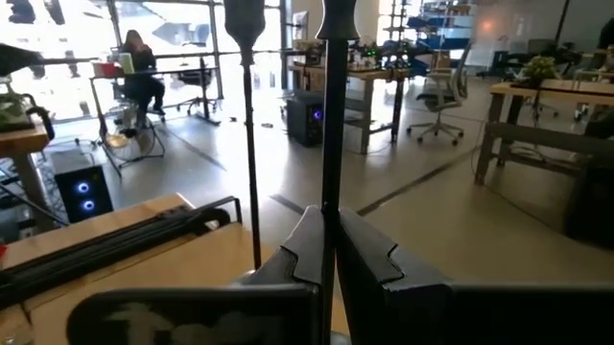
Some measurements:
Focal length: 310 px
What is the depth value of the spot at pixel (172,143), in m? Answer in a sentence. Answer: The range from the camera to the spot at pixel (172,143) is 3.842 meters.
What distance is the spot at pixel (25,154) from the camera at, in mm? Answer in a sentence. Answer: The spot at pixel (25,154) has a depth from the camera of 1251 millimeters.
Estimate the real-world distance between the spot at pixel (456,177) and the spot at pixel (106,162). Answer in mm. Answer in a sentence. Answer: The direct distance between the spot at pixel (456,177) and the spot at pixel (106,162) works out to 3455 millimeters.
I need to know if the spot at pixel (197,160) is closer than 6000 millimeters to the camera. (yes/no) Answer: yes
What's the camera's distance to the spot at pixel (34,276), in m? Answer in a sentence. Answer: The distance between the lens and the spot at pixel (34,276) is 0.470 meters.
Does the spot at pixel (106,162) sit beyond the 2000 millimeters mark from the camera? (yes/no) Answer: yes
